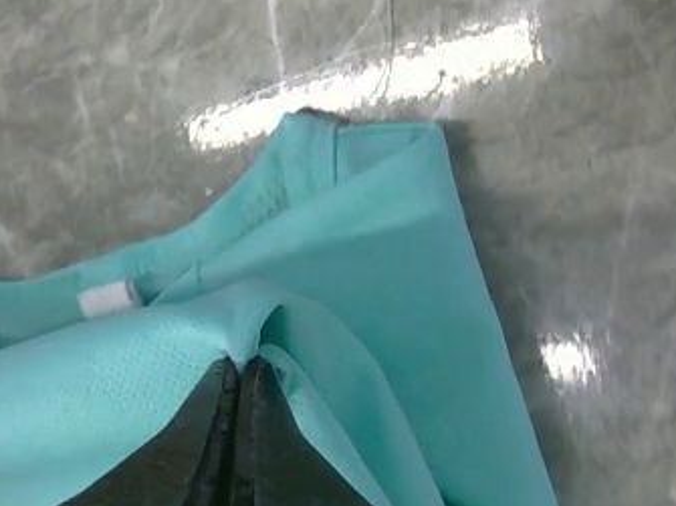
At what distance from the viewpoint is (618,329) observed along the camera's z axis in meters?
0.19

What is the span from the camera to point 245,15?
0.21 m

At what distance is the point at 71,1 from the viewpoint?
24.0cm

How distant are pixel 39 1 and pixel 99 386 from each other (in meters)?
0.14

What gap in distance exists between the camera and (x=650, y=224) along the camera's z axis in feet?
0.60

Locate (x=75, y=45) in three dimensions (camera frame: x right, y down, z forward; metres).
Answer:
(-0.083, -0.065, 0.245)

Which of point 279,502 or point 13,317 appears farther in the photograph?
point 13,317

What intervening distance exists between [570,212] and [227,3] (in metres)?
0.11

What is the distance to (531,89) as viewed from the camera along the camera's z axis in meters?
0.19

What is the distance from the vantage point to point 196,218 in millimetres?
238

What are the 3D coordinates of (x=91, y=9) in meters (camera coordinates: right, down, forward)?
(-0.075, -0.074, 0.238)

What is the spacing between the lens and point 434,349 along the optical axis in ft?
0.66

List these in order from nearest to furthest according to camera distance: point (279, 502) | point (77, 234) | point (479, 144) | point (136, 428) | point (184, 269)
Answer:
point (279, 502) < point (136, 428) < point (479, 144) < point (184, 269) < point (77, 234)

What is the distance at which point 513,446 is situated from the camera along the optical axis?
0.660 feet

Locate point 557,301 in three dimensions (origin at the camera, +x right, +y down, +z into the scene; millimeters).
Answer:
(53, 12, 198)

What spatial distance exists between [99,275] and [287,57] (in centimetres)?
10.1

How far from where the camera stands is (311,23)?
20.7cm

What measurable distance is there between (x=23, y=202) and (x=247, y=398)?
0.19 metres

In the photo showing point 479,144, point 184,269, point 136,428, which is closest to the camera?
point 136,428

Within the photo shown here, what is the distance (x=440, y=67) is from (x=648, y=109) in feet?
0.16

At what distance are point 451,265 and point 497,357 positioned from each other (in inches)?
1.02

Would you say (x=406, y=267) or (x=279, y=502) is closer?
(x=279, y=502)

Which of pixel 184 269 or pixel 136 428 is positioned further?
pixel 184 269
